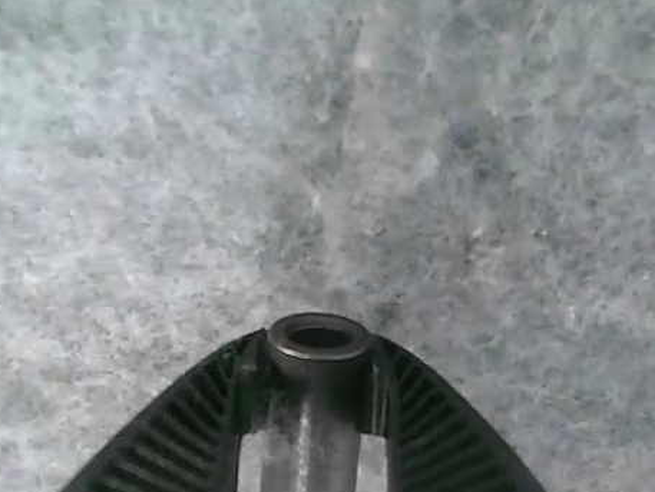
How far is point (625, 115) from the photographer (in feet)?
0.394

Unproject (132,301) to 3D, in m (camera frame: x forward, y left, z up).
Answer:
(0.141, 0.042, -0.012)

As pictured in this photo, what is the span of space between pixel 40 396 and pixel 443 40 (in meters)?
0.117

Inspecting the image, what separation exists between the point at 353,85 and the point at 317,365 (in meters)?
0.052

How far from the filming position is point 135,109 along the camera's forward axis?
0.127 metres

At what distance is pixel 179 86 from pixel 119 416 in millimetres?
77

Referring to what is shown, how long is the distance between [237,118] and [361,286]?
0.042 m

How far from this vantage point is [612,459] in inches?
5.73

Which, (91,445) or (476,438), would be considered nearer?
(476,438)

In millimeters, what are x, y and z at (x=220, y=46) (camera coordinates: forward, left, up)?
(121, 20, 37)

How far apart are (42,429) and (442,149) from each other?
11.1 cm

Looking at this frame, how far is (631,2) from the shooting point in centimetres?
11.4

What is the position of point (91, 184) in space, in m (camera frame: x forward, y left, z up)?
(0.133, 0.048, 0.012)

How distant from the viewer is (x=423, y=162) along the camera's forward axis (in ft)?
0.413

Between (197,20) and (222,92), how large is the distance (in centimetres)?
1.3

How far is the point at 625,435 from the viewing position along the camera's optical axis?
0.143 meters

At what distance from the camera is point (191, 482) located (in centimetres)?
9.1

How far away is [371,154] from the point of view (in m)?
0.126

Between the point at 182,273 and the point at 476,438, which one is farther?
the point at 182,273

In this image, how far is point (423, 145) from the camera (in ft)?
0.409

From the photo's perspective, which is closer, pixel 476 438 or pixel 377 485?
pixel 476 438
